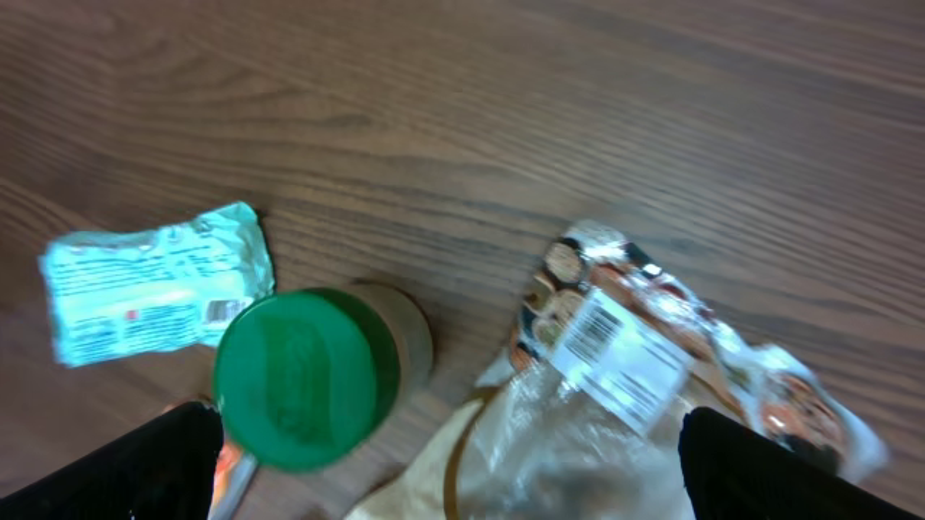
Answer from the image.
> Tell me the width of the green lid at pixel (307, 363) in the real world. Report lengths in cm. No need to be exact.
7 centimeters
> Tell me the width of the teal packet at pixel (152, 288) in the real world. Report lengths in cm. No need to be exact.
6 centimeters
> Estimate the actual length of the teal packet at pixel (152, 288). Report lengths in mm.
118 millimeters
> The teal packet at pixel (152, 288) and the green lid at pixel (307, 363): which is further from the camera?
the teal packet
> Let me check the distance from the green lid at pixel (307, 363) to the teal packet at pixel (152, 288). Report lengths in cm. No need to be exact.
14 centimeters
